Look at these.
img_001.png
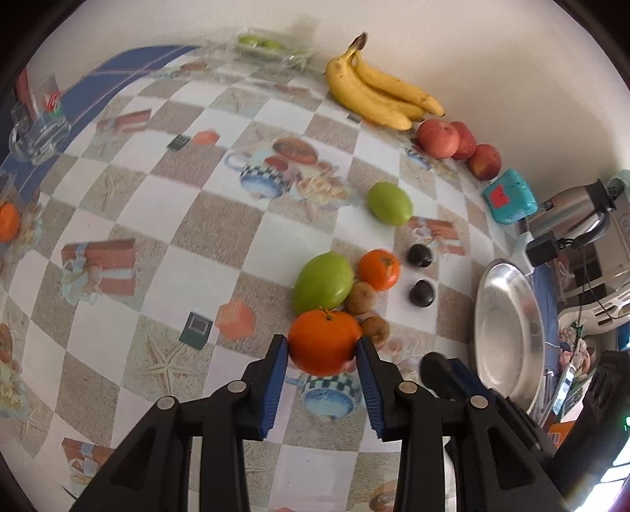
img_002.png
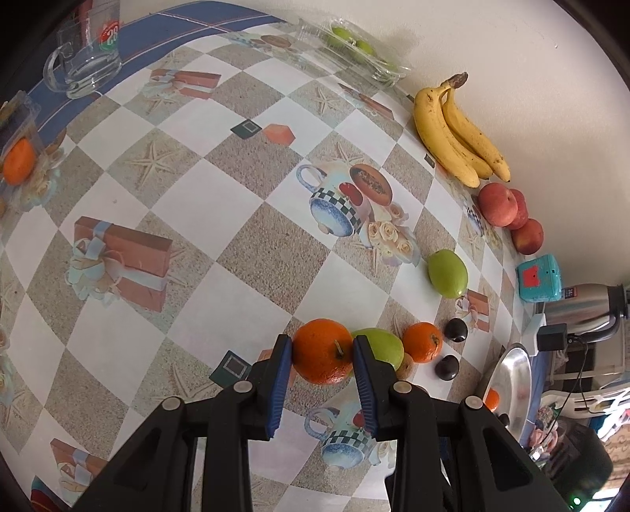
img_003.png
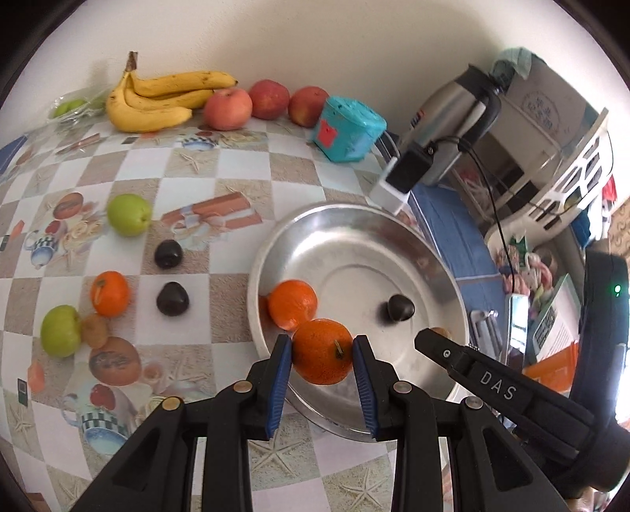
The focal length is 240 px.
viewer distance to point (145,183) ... 20.5 centimeters
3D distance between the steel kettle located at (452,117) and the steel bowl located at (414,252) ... 28.4 centimeters
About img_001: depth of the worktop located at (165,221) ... 17.5 centimeters
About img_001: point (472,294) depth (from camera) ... 26.7 centimeters
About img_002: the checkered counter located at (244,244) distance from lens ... 16.5 centimeters
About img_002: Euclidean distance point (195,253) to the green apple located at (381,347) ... 14.3 centimeters
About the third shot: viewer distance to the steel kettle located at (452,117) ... 31.2 centimeters
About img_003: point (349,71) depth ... 34.8 centimeters
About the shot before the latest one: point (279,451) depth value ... 14.2 centimeters
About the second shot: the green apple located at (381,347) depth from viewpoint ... 15.7 centimeters
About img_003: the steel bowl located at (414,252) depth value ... 27.4 centimeters
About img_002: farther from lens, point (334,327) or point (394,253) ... Point (394,253)
